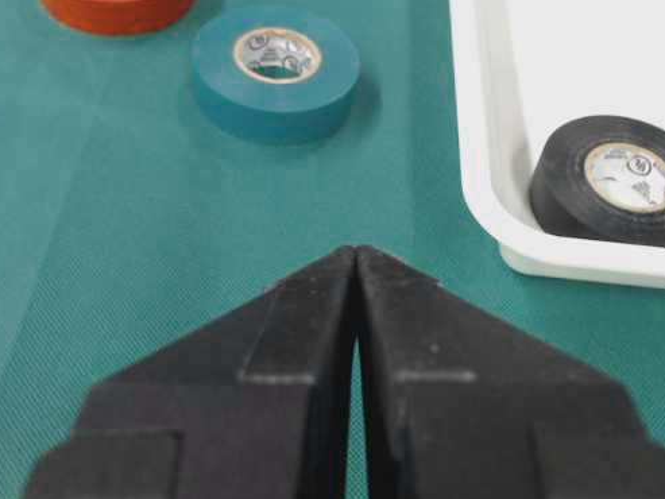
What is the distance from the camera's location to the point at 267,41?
383 millimetres

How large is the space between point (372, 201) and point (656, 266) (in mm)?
110

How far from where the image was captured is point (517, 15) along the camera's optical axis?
17.54 inches

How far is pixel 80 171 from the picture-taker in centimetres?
34.0

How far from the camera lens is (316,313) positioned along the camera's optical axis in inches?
4.25

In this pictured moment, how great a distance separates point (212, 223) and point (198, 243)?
11 millimetres

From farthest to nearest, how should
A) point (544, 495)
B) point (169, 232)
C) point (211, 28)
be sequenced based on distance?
point (211, 28) → point (169, 232) → point (544, 495)

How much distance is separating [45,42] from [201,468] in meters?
0.36

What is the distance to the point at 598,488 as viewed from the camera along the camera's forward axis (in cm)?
6.7

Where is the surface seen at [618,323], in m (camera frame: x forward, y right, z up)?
(0.321, 0.105, -0.027)

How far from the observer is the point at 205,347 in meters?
0.09

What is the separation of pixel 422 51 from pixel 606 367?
18.3 cm

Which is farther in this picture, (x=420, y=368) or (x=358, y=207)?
(x=358, y=207)

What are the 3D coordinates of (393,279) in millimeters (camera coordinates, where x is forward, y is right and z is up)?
(124, 9, -4)

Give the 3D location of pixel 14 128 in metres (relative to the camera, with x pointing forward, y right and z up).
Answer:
(0.352, -0.127, 0.048)

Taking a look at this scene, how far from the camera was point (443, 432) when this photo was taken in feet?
0.24

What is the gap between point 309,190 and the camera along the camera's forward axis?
34.8 centimetres

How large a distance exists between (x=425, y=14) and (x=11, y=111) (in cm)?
20.4

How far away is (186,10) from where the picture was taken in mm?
415

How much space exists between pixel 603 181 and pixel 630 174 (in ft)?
0.04

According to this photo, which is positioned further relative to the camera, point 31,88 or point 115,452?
point 31,88

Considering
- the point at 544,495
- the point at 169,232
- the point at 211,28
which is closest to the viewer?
the point at 544,495

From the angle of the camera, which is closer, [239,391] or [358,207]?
[239,391]
